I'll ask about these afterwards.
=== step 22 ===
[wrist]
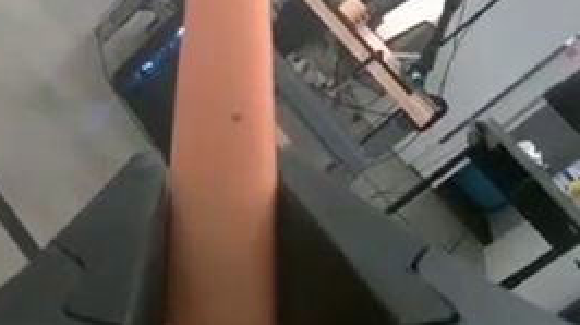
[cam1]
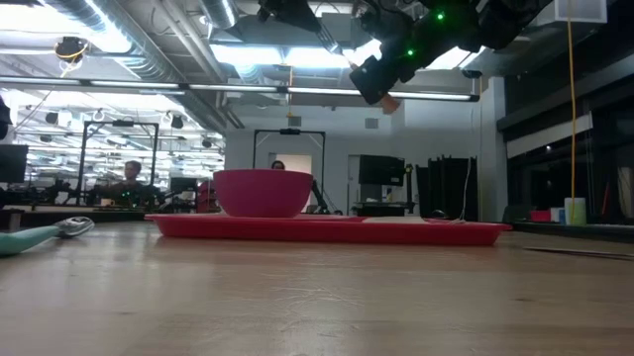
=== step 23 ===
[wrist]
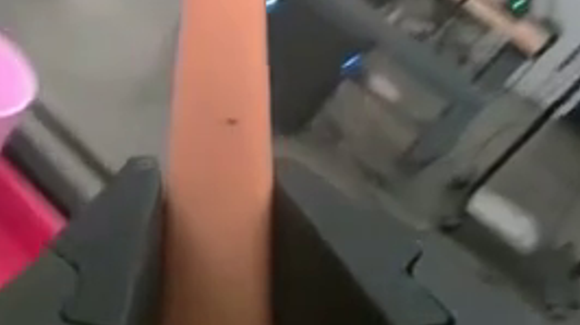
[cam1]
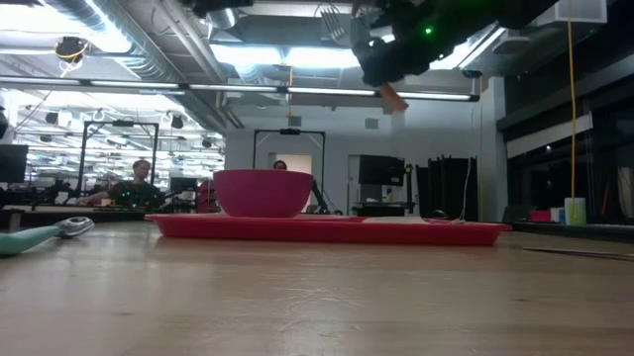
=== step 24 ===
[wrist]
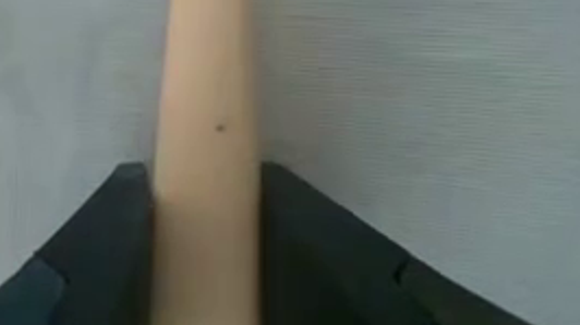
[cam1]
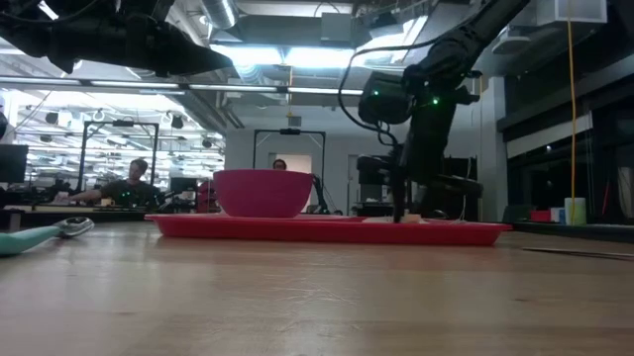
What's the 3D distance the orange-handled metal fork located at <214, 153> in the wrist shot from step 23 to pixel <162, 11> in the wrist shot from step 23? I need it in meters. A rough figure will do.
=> 3.2 metres.
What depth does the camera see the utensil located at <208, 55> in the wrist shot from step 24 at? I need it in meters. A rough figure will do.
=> 0.1 metres.
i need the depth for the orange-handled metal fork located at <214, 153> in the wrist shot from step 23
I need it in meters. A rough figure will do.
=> 0.1 metres.
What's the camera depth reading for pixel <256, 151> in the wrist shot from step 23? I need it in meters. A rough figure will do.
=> 0.1 metres.
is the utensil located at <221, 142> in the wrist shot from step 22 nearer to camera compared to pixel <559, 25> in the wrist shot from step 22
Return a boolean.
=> True
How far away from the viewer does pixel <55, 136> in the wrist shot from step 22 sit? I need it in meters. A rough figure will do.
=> 2.3 metres.
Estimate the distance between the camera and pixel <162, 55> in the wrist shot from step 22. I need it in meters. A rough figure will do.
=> 2.9 metres.
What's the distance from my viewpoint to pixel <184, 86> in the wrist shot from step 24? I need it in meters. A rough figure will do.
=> 0.1 metres.
